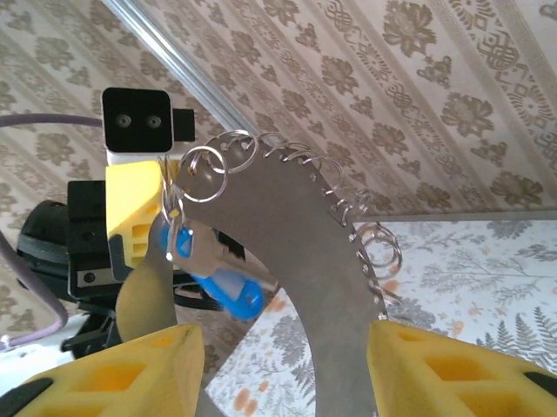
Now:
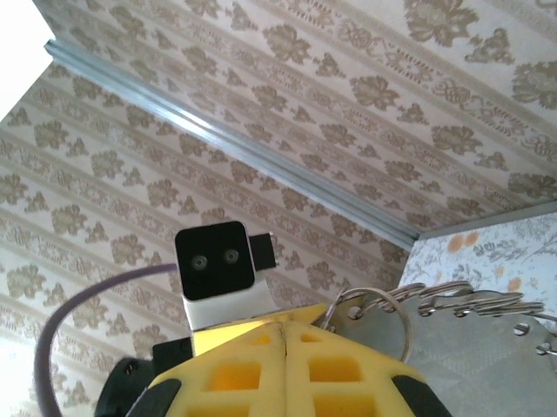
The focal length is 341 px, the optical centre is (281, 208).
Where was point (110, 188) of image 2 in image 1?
[51, 78]
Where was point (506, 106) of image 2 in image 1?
[434, 123]
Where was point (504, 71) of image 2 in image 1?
[441, 93]
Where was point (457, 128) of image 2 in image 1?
[394, 129]
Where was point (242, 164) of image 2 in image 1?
[196, 102]
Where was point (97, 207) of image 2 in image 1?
[31, 92]
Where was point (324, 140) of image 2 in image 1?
[281, 104]
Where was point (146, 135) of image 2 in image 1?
[106, 39]
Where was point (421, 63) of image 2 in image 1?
[384, 63]
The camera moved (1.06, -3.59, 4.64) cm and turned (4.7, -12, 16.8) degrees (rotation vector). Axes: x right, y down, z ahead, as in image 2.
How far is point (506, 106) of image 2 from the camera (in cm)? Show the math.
Same point in image 1: (434, 123)
Lens distortion: small
Corrected for the turn = (434, 123) rotated by (-4.7, 12, -16.8) degrees = (492, 89)
Parallax in y = 89 - 106 = -17 px
Pixels from centre = 89 - 208 = -119 px
Depth = (focal length * move down - pixels from centre * move ahead) / parallax = (341 * (-3.59) - (-119) * 4.64) / (-17) = (-1224.19 - (-552.16)) / (-17) = -672.03 / (-17) = 39.5 cm
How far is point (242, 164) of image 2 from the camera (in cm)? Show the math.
Same point in image 1: (196, 102)
Lens distortion: small
Corrected for the turn = (196, 102) rotated by (-4.7, 12, -16.8) degrees = (248, 152)
Parallax in y = 152 - 164 = -12 px
Pixels from centre = 152 - 208 = -56 px
Depth = (focal length * move down - pixels from centre * move ahead) / parallax = (341 * (-3.59) - (-56) * 4.64) / (-12) = (-1224.19 - (-259.84)) / (-12) = -964.35 / (-12) = 80.4 cm
